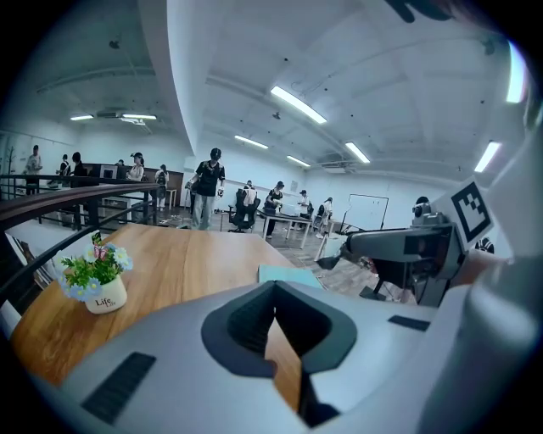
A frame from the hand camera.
The spot at (273,118) is at a depth of 3.24 meters.
In this image, the depth of the spot at (252,138) is roughly 4.36 meters.
Of the spot at (231,112) and the spot at (189,114), the one nearer the lens is the spot at (189,114).
